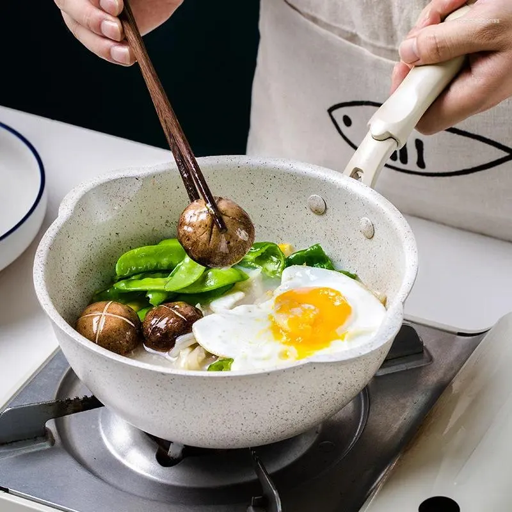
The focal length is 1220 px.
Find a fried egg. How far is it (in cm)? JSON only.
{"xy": [294, 321], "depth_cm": 64.1}
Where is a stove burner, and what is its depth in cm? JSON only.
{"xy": [196, 464], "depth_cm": 62.9}
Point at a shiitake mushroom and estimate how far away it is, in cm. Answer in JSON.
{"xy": [212, 237], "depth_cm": 63.4}
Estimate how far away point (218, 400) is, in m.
0.558
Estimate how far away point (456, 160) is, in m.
0.862
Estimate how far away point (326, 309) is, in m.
0.658
